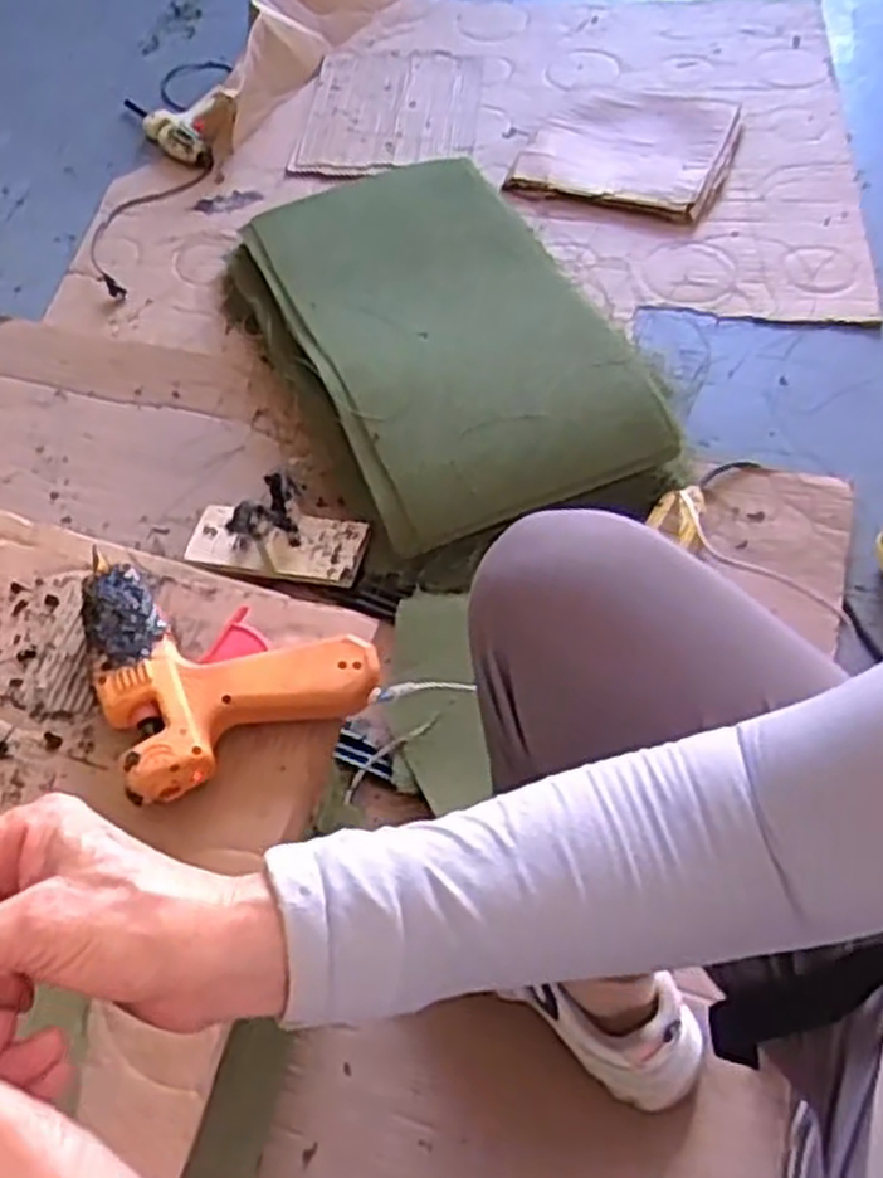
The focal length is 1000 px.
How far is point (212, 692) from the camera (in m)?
0.602
